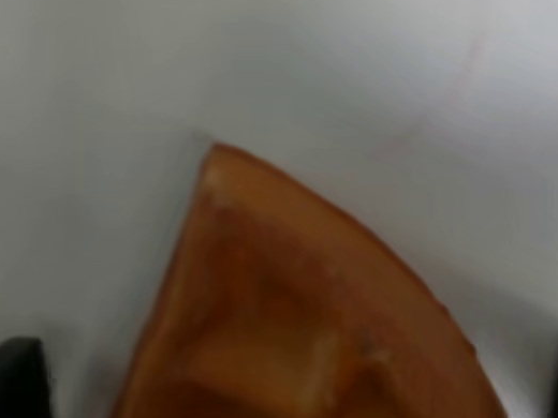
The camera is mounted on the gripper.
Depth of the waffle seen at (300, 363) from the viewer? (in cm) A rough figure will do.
about 10 centimetres
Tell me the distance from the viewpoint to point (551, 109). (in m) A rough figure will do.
about 0.10 metres
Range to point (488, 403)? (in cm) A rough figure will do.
about 10 centimetres
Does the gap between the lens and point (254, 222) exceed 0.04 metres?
yes
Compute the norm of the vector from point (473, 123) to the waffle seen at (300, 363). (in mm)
about 47 millimetres
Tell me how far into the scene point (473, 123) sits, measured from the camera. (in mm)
about 104 millimetres
